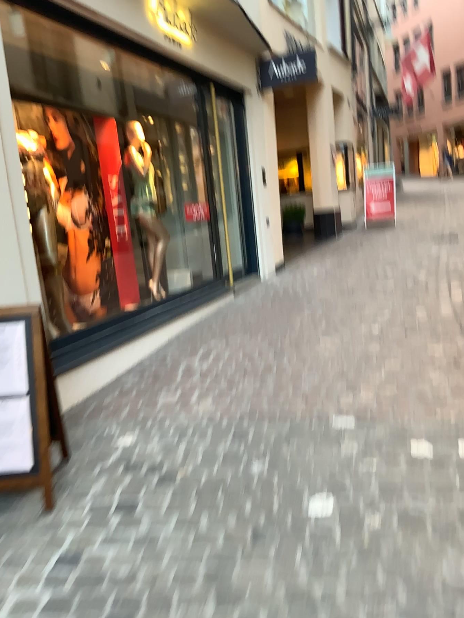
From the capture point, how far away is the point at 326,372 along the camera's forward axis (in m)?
3.70

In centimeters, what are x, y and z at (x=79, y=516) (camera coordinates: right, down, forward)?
(-61, 84, 222)

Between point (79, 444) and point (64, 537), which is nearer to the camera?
point (64, 537)

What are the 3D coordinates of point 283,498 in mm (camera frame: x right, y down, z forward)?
(208, 775, 2264)

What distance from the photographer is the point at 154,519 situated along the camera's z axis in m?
2.17

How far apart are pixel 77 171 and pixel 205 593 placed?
3931 mm

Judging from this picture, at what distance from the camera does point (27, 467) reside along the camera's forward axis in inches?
89.6

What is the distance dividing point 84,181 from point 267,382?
260 cm

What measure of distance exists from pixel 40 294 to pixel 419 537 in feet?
10.1

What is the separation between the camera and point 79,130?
16.1 ft

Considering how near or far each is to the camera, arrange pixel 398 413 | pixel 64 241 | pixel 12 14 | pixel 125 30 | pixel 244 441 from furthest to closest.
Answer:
pixel 64 241, pixel 125 30, pixel 12 14, pixel 398 413, pixel 244 441

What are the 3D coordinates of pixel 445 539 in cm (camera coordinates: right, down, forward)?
(76, 82, 197)

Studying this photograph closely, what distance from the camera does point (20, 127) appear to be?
12.8 ft

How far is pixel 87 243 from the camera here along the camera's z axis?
4.88 meters

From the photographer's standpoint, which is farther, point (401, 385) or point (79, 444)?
point (401, 385)

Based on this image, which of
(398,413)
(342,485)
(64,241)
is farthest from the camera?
(64,241)

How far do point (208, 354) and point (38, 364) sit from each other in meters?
2.08

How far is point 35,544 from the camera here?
207 cm

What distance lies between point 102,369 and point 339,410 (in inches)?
65.6

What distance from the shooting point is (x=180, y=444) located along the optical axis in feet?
9.20

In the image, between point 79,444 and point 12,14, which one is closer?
point 79,444

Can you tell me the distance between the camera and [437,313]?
4886mm

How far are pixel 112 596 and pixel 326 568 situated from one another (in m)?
0.70
